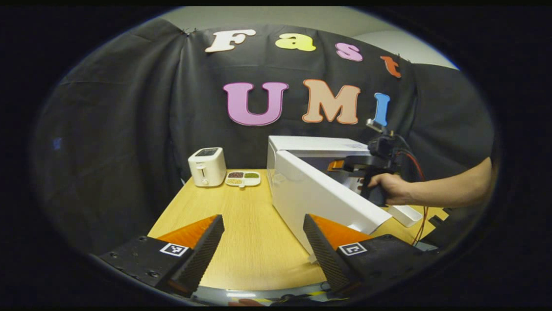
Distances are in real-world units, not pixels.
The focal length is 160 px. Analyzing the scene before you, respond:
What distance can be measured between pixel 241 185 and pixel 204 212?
0.233 m

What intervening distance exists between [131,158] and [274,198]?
64.2 centimetres

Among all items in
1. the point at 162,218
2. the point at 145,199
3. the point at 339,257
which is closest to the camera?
the point at 339,257

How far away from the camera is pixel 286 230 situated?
1.331ft

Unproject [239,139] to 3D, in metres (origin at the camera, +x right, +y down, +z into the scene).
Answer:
(-0.189, -0.096, 0.800)

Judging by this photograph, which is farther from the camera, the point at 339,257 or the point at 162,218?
the point at 162,218

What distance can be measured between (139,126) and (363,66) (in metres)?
1.231

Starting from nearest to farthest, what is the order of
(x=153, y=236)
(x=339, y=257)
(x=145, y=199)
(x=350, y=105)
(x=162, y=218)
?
(x=339, y=257)
(x=153, y=236)
(x=162, y=218)
(x=145, y=199)
(x=350, y=105)

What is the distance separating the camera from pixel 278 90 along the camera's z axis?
2.363 feet

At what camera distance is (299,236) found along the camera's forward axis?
1.166ft

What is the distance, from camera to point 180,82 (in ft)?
2.024

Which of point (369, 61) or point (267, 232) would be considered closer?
point (267, 232)

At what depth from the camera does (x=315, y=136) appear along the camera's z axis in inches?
32.92

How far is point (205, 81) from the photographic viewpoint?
654mm

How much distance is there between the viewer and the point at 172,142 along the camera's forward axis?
707 mm

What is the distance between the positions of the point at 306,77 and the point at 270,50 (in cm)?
24.7

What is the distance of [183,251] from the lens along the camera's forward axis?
0.064 metres

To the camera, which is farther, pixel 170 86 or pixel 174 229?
pixel 170 86

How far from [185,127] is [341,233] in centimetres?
82.9

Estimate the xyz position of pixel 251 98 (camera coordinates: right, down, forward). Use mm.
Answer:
(-117, -323, 723)

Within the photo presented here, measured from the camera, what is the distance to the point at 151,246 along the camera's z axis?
0.190 feet

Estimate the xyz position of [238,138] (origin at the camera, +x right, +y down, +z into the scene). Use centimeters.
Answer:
(-19.4, -10.4, 79.7)

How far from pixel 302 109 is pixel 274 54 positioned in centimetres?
36.7
